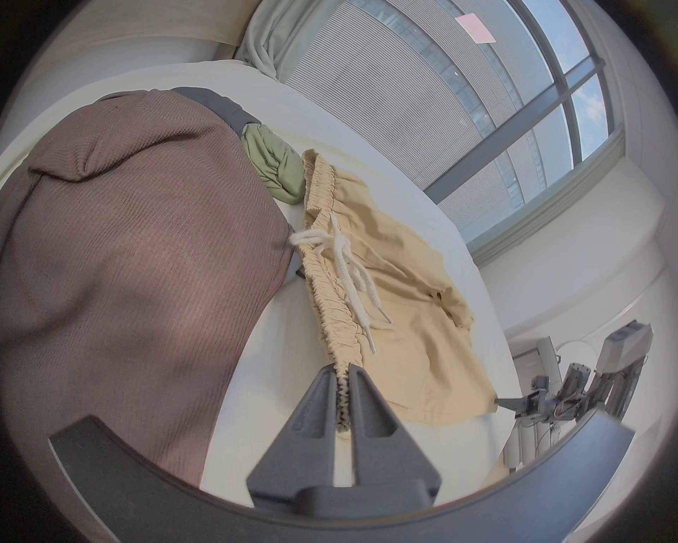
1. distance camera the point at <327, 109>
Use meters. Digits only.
0.870
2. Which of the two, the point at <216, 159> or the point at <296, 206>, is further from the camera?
point at <296, 206>
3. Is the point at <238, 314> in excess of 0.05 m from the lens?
yes
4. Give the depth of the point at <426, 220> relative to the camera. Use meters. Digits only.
0.670
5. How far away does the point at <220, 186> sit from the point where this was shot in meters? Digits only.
0.127
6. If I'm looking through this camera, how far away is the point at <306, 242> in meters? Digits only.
0.138
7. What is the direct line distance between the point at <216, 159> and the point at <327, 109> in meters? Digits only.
1.142
